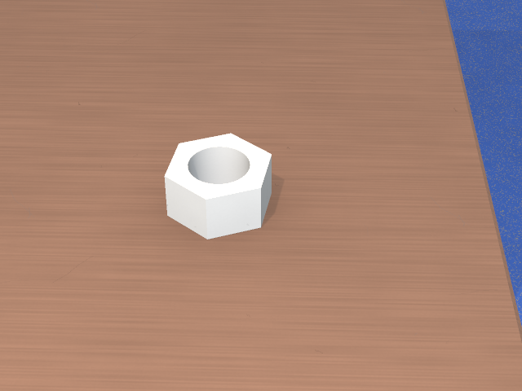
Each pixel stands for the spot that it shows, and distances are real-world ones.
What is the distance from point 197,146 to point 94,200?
48 millimetres

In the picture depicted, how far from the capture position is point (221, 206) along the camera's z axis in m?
0.391

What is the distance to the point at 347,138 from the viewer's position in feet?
1.485

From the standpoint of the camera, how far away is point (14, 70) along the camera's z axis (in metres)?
0.497

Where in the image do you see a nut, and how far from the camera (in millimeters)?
(218, 200), 389 millimeters

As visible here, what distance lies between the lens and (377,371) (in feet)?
1.137

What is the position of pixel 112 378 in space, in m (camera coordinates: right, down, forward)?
(-0.050, 0.062, 0.344)

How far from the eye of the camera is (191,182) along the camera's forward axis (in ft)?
1.296

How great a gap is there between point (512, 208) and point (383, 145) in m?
1.267

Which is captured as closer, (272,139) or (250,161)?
(250,161)

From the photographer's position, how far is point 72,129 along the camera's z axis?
0.458 m

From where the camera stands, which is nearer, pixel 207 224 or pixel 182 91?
pixel 207 224

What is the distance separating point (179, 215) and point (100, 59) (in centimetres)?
13.4

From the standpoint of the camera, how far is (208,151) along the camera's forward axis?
413 mm

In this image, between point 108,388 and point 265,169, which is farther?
point 265,169

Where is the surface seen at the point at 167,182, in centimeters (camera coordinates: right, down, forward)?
(-3.6, -0.5, 39.8)

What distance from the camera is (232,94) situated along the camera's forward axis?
480mm

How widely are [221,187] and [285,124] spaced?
0.261ft
